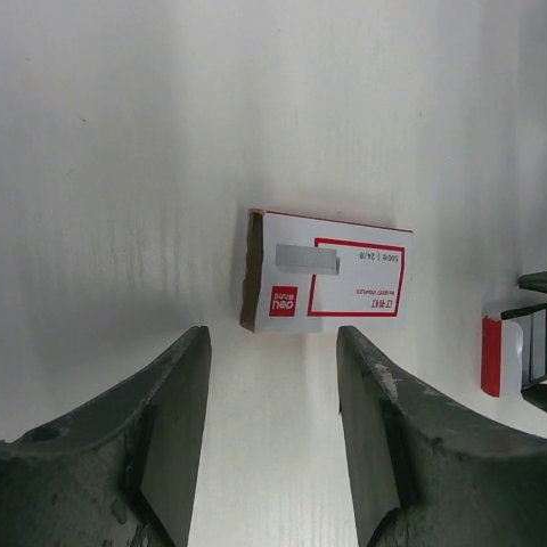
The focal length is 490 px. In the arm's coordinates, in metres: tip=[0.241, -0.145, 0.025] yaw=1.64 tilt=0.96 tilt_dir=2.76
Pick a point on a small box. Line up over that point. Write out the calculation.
Small box: pixel (329, 267)
Spot straight below the gripper: (249, 330)
Gap right in the picture ≈ 0.030 m
Gap up in the picture ≈ 0.020 m
Picture right, in the arm's axes = (cos(yaw), sin(yaw)) = (cos(1.64), sin(1.64)) = (-0.069, 0.998)
Picture up, in the arm's axes = (-sin(yaw), cos(yaw)) = (-0.998, -0.069)
Move = gap right * picture right + gap up * picture up = 0.030 * (-0.069, 0.998) + 0.020 * (-0.998, -0.069) = (-0.022, 0.029) m
Target = tip + move = (0.241, -0.145) + (-0.022, 0.029) = (0.219, -0.116) m
Length of the move = sqrt((-0.022)^2 + 0.029^2) = 0.036 m
Already lined up (within 0.02 m)? 0.036 >= 0.02, so no
